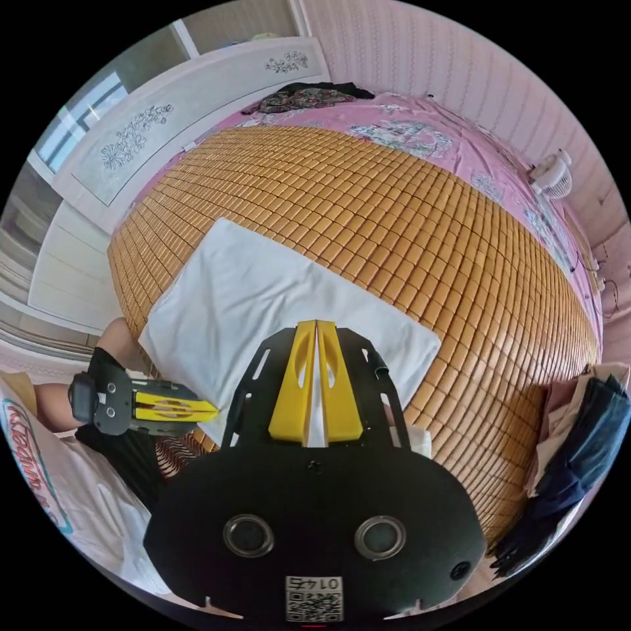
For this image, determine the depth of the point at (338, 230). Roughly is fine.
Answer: About 297 millimeters
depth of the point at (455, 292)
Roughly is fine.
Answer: About 246 millimeters
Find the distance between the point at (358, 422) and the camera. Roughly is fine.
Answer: About 61 millimeters
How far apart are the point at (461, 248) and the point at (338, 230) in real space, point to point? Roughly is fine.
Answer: About 230 millimeters
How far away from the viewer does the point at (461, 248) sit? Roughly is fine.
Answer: About 260 millimeters
